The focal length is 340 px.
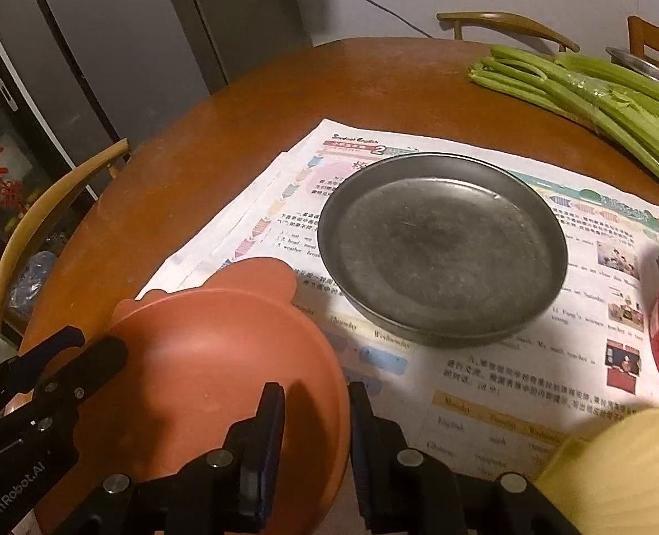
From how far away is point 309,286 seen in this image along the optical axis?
190 mm

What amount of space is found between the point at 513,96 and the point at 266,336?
0.37 meters

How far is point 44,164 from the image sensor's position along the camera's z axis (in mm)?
1141

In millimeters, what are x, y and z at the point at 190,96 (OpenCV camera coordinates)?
(-352, -454, 760)

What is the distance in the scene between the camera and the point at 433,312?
166mm

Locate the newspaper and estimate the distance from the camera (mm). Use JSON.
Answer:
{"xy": [488, 383], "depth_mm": 135}

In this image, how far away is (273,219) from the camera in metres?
0.23

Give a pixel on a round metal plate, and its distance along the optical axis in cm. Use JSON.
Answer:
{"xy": [443, 249], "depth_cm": 19.0}

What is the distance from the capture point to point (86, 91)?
0.80 meters

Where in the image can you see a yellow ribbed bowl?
(644,506)

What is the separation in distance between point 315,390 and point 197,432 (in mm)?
60

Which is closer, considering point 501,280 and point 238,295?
point 238,295

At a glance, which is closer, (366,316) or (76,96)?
(366,316)

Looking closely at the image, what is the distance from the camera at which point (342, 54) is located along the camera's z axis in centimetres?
48.6

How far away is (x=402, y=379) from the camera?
14.5 centimetres

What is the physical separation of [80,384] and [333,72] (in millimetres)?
462

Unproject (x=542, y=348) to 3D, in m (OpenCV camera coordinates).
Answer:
(0.104, 0.036, 0.140)

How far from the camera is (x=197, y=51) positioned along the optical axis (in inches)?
26.08

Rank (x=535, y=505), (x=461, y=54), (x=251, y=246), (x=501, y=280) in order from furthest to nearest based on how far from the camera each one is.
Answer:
(x=461, y=54)
(x=251, y=246)
(x=501, y=280)
(x=535, y=505)

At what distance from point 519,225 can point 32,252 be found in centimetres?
74.7
